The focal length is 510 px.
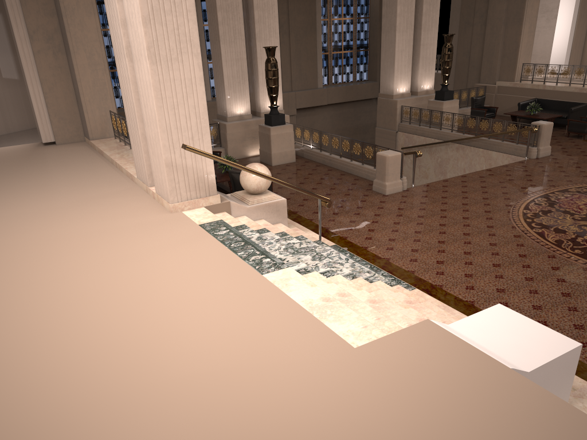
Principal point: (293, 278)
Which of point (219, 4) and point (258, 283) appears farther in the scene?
point (219, 4)

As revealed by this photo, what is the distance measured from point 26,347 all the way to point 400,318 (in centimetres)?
327

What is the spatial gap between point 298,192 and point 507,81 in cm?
1149

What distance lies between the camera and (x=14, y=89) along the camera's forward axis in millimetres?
17137

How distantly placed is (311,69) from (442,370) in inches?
806

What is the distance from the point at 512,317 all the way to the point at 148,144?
5277 mm

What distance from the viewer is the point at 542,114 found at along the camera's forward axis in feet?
50.6

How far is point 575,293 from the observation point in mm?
6453

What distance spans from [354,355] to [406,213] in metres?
6.05

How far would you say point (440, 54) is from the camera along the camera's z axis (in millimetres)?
25798

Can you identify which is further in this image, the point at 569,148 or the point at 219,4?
the point at 569,148

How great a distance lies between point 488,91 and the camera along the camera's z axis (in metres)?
18.3

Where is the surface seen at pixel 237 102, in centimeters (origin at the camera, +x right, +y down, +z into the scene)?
(-152, -473, 1360)

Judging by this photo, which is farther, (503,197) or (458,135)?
(458,135)

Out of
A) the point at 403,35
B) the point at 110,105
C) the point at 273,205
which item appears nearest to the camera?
the point at 273,205

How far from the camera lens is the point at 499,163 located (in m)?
13.3

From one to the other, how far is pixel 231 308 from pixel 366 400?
1.67 m

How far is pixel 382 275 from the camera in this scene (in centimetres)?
648

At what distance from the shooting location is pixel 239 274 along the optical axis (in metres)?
5.18

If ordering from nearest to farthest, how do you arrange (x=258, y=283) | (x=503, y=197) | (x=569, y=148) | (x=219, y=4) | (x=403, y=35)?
(x=258, y=283), (x=503, y=197), (x=219, y=4), (x=569, y=148), (x=403, y=35)

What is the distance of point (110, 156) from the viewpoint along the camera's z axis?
388 inches

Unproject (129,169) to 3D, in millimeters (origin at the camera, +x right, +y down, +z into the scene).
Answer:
(-2860, -1890, 8827)

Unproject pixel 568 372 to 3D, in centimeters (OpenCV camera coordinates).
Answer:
(226, 77, 415)
